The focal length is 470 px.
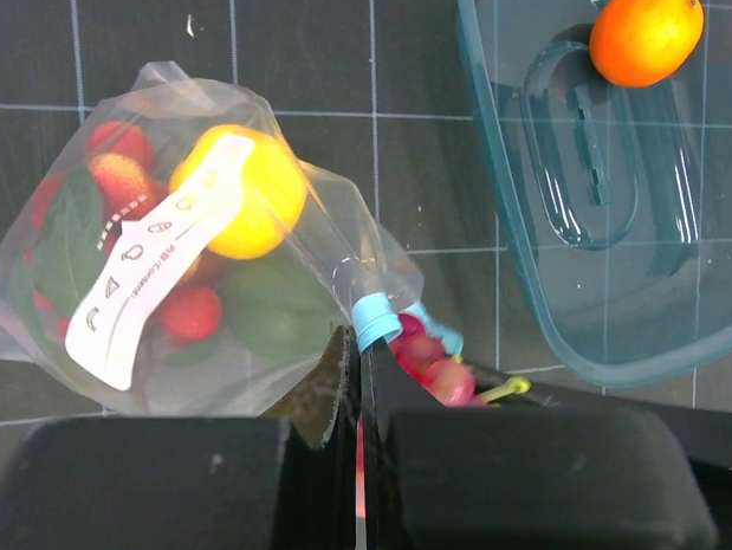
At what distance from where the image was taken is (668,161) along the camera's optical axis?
42.4cm

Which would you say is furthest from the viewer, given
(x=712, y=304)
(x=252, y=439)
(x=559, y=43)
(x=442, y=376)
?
(x=712, y=304)

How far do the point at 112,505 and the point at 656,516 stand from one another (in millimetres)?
35

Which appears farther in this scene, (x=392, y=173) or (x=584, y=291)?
(x=584, y=291)

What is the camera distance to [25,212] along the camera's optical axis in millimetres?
310

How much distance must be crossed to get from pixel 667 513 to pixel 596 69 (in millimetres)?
433

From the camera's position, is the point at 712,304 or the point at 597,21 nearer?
the point at 597,21

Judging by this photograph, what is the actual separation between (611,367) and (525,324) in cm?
8.9

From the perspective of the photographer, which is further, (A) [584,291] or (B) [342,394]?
(A) [584,291]

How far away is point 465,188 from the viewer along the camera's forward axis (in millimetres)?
384

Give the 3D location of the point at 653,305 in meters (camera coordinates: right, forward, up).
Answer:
(0.271, 0.431, -0.029)

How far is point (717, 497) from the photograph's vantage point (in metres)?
0.145

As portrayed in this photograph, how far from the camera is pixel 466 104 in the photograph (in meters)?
0.379

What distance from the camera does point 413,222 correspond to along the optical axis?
37.7cm

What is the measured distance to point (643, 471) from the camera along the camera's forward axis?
31 mm

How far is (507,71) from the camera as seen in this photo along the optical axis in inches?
15.14

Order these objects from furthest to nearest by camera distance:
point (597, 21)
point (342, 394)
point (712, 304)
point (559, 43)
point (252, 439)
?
point (712, 304) → point (559, 43) → point (597, 21) → point (342, 394) → point (252, 439)

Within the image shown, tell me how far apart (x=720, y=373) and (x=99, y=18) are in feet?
2.028

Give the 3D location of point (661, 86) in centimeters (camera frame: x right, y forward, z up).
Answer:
(26.9, 41.7, 17.1)

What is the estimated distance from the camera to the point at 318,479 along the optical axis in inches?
1.95

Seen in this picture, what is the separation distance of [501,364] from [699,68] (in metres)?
0.330

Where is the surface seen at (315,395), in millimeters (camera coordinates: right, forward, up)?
(-10, 90, -23)

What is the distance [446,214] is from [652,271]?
212 mm
